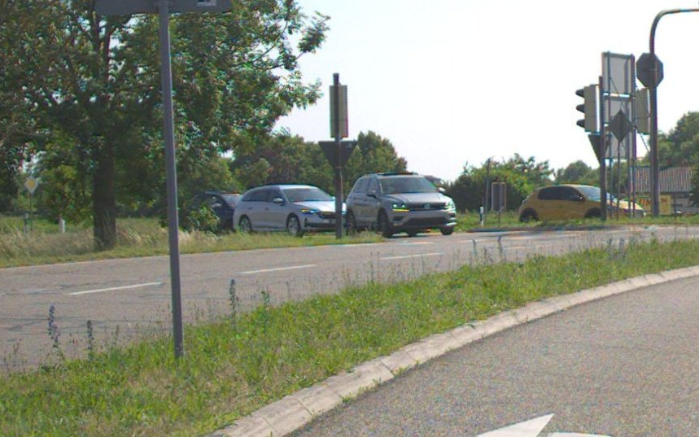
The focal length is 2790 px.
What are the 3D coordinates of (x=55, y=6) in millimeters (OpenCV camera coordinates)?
(-4287, -3070, 41006)

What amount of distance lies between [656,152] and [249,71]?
24778 millimetres

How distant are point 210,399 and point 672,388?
11.9ft

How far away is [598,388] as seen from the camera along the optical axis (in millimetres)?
17453

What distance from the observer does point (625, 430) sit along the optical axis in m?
14.8

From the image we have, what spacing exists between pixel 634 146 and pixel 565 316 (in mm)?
44447

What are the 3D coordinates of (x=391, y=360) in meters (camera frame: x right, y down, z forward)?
(0.27, 0.92, 18.27)

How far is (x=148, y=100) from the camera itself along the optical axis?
47205 millimetres

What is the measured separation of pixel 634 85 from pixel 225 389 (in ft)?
178

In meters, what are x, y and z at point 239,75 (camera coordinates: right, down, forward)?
(-1.85, -2.41, 47.21)

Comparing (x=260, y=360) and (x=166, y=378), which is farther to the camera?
(x=260, y=360)

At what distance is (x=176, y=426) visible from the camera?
1354 centimetres

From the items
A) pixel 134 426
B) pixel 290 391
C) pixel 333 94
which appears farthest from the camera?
pixel 333 94

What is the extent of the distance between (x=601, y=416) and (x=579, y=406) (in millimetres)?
714

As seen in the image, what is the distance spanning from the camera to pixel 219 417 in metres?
14.1

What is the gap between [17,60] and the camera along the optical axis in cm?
4191

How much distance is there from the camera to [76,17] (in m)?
42.6

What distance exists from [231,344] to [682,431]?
451cm

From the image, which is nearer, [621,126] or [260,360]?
[260,360]

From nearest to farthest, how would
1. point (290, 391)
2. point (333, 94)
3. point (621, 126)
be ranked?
point (290, 391), point (333, 94), point (621, 126)

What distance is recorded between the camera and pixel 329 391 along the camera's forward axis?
16128 mm

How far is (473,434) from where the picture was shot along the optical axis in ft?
48.1

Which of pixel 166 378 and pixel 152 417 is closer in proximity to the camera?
pixel 152 417
